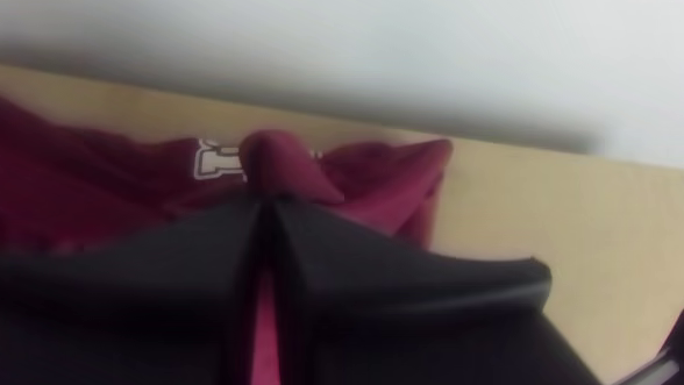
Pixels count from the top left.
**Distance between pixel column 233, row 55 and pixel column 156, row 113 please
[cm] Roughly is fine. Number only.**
15

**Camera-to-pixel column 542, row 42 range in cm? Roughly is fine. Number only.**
36

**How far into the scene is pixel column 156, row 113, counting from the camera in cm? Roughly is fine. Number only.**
33

